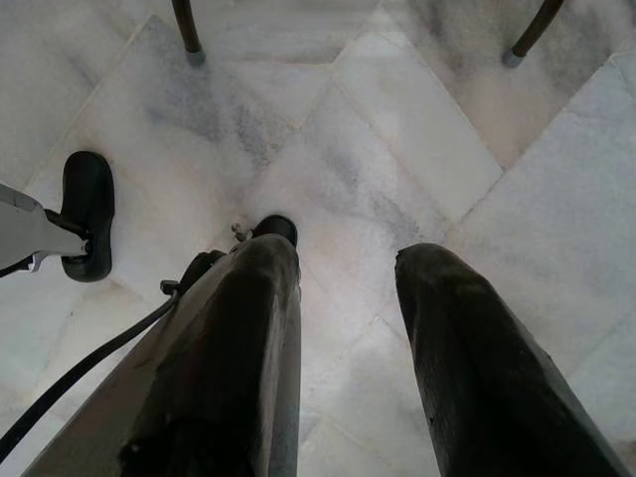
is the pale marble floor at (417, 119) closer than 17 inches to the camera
nope
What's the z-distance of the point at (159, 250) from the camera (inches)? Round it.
25
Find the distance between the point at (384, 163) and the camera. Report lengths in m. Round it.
0.64
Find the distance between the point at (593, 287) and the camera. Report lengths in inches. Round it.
27
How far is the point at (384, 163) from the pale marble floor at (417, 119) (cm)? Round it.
9
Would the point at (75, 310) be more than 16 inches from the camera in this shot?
yep
